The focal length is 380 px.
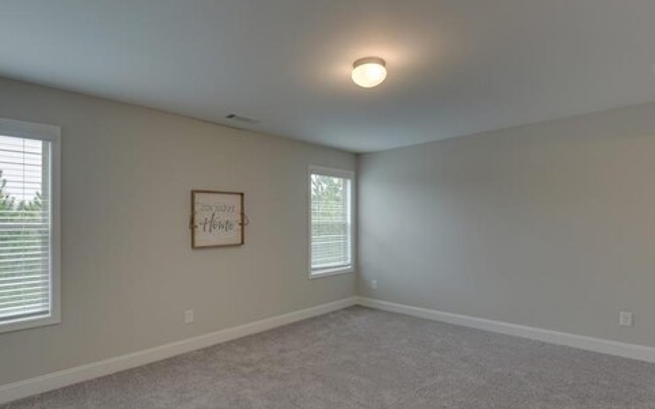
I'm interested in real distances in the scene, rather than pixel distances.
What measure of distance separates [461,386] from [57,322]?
3286mm

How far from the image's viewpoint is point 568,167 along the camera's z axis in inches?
160

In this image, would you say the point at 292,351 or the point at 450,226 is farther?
the point at 450,226

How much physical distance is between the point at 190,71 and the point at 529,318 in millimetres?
4210

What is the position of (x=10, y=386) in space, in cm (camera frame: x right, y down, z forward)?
(-236, 136, 275)

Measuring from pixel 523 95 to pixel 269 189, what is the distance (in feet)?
9.40

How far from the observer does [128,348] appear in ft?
11.2

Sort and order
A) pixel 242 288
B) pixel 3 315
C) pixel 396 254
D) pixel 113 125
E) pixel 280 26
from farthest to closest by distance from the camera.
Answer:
pixel 396 254 → pixel 242 288 → pixel 113 125 → pixel 3 315 → pixel 280 26

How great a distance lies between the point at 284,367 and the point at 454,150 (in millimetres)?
3339

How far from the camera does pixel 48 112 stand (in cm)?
307

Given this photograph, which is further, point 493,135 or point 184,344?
point 493,135

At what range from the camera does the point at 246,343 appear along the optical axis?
4.05m

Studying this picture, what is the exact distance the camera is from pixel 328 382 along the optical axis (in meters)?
3.06

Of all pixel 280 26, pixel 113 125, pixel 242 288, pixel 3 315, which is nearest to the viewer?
pixel 280 26

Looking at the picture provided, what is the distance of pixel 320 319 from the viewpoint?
16.3 ft

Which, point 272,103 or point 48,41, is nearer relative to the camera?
point 48,41

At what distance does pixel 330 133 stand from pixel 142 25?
9.00ft

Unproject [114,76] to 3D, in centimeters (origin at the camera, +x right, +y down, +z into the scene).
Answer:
(-160, -95, 292)

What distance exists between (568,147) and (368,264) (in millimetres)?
2958

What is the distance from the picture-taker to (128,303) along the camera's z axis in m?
3.45

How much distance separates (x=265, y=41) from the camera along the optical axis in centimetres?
240

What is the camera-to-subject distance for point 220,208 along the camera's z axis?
419cm

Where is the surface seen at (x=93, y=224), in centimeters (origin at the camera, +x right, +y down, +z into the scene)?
(-202, 18, 326)
